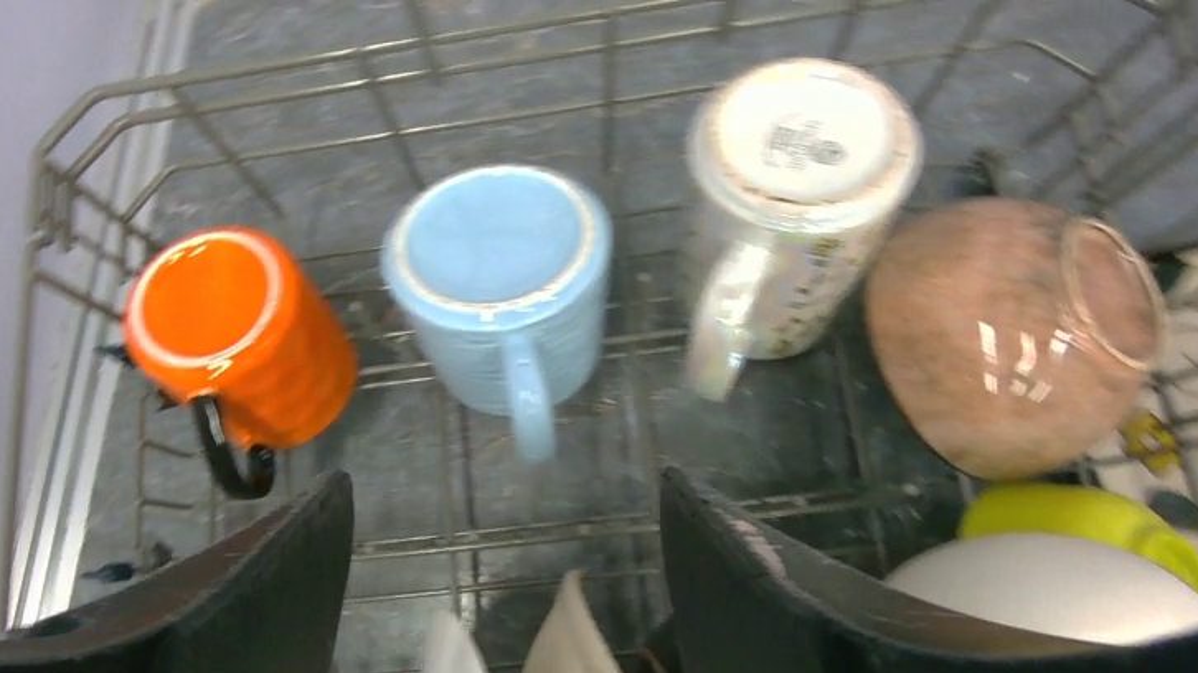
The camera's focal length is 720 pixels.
**Sliding the tan bowl at x=1007, y=330 straight sideways out of the frame, which way is the shorter trip, right or left?**
right

**Pushed sideways the long way to the frame's border, which border does the lime bowl at x=1073, y=513 hit, right or left?**
left

**Which side edge of the image, right or left, would the tan bowl at x=1007, y=330 reach first if pushed sideways along the shortest route out?**
right

